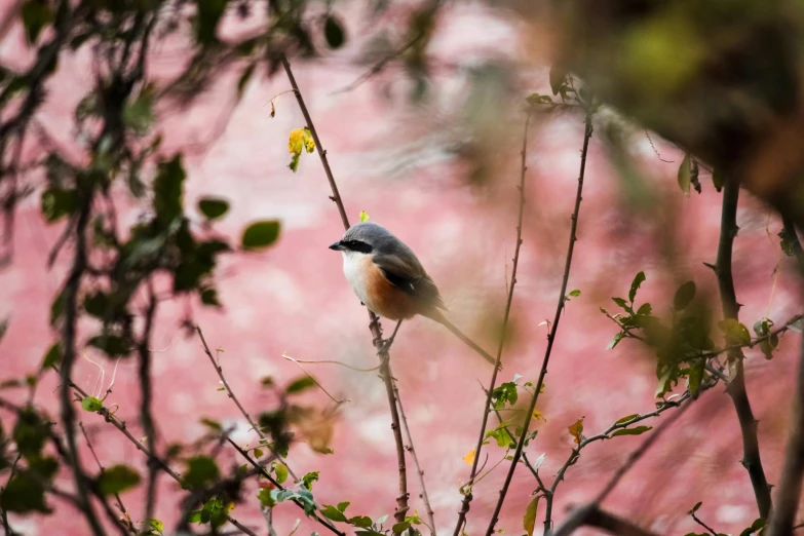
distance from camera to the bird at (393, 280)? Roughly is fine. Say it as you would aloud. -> One hundred thirty-five centimetres
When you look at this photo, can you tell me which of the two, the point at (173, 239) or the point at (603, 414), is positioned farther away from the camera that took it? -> The point at (603, 414)
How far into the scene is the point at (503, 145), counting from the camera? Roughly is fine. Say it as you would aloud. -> Sixty-nine centimetres
